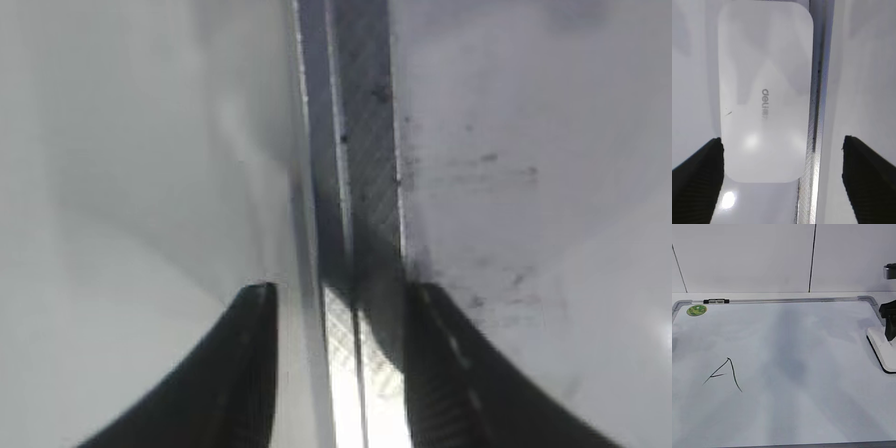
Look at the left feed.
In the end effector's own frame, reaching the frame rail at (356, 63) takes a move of 0 centimeters right, 5 centimeters up and 1 centimeter forward.
